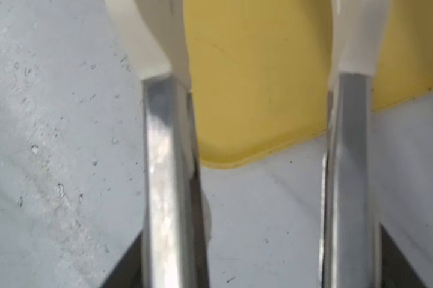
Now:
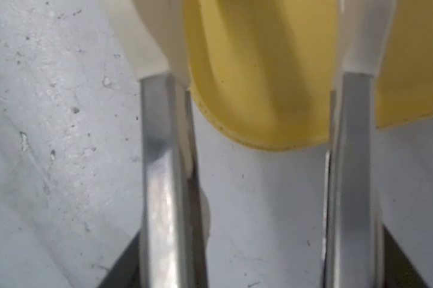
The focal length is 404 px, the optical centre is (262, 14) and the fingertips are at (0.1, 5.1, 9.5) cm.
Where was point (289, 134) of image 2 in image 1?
[237, 155]
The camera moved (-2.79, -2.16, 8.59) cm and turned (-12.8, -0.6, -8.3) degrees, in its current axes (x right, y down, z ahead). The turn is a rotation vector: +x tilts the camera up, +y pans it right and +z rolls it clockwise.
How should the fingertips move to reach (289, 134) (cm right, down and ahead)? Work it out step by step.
Match in image 1: (237, 155)
Lens distortion: small
Without the rotation = (237, 155) rotated by (12.8, 0.6, 8.3) degrees = (230, 55)
Disparity in y = 55 - 134 = -79 px
Pixels from centre = 55 - 14 = 41 px
Depth = (focal length * move down - pixels from centre * move ahead) / disparity = (404 * (-2.16) - 41 * 8.59) / (-79) = (-872.64 - 352.19) / (-79) = -1224.83 / (-79) = 15.5 cm
Right of the camera: about 1.0 cm
Down from the camera: about 4.3 cm
From the fingertips = (right, down, depth) - fingertips = (1.0, 4.3, 15.5) - (0.1, 5.1, 9.5) = (0.9, -0.8, 6.0) cm
Between the fingers? no
